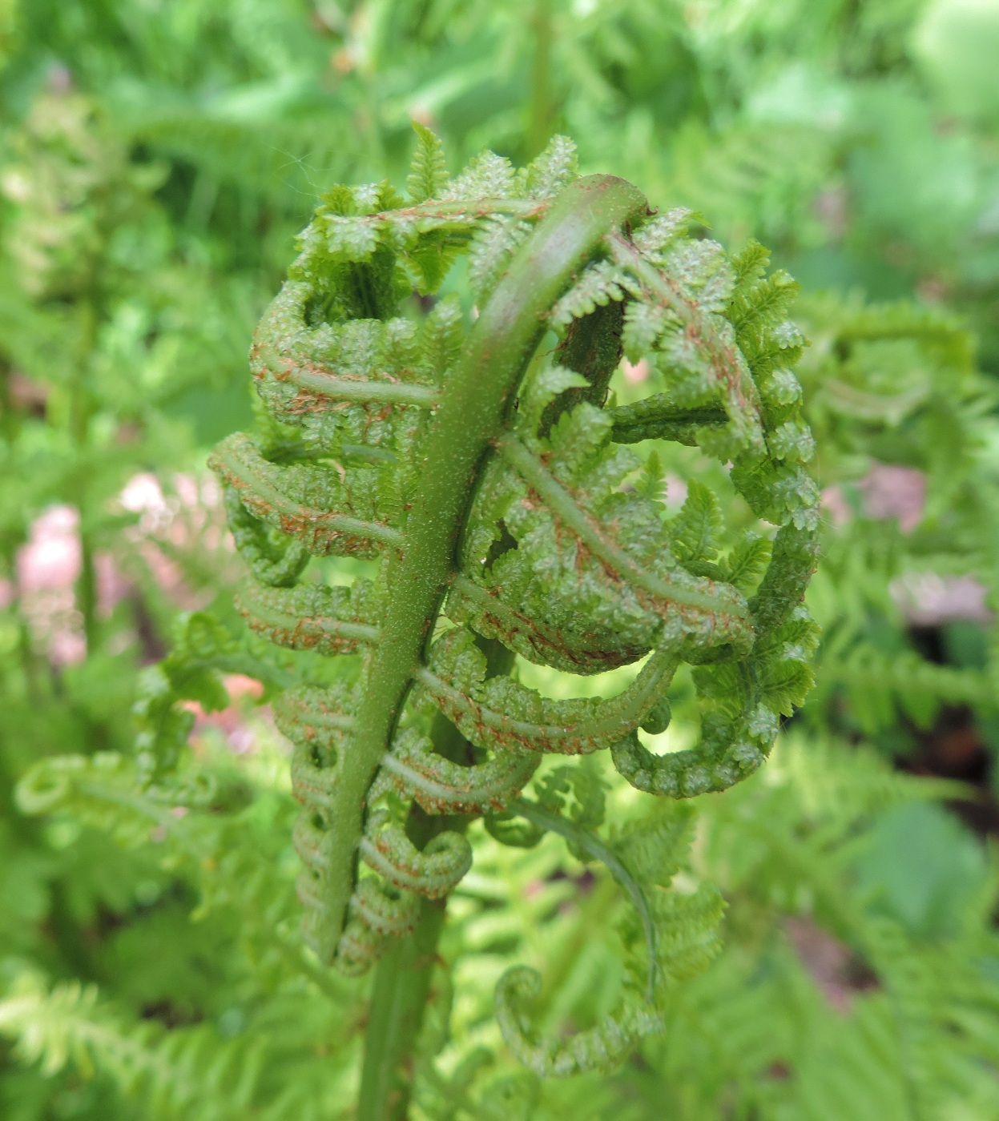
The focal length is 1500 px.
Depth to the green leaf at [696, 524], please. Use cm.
The camera is 16.4 cm from the green leaf at [696, 524].
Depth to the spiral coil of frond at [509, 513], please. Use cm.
The camera is 15.8 cm from the spiral coil of frond at [509, 513].
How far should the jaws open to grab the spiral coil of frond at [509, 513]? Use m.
Best guess: 0.066 m.
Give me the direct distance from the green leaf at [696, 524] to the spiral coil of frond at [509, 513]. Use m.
Straight line: 0.022 m.
